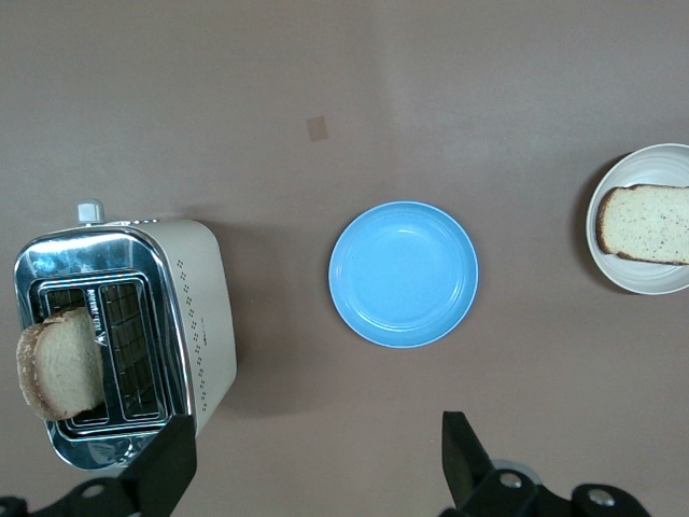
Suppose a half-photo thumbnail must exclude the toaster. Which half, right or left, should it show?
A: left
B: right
B: right
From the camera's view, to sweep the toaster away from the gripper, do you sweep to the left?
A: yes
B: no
A: yes
